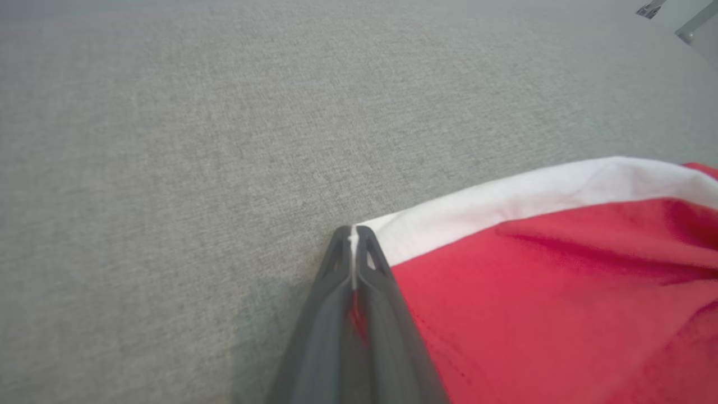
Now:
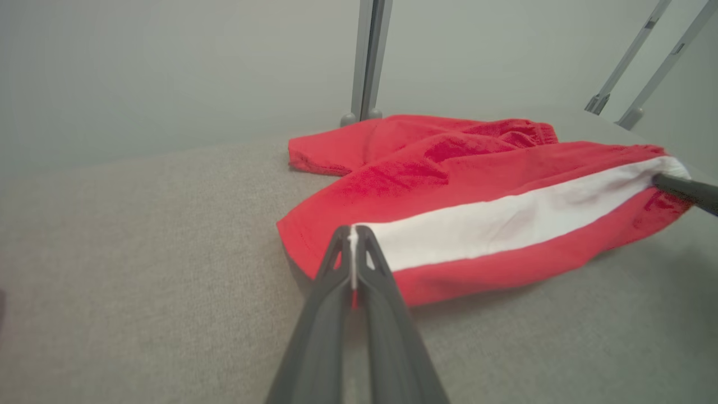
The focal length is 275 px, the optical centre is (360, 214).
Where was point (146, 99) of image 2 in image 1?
out of view
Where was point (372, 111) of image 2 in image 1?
out of view
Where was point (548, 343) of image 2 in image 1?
out of view
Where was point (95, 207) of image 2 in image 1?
out of view
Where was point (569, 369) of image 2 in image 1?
out of view
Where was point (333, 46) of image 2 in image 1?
out of view
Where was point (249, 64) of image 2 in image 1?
out of view
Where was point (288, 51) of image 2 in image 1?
out of view
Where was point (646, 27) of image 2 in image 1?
out of view
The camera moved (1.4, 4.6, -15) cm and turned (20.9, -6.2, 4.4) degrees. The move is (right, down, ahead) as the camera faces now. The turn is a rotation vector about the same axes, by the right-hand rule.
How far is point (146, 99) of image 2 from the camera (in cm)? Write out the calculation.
In image 1: out of view, so can't triangulate
Estimated depth ≈ 46.8 cm
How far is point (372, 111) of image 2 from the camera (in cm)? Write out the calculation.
In image 1: out of view, so can't triangulate
Estimated depth ≈ 69.7 cm
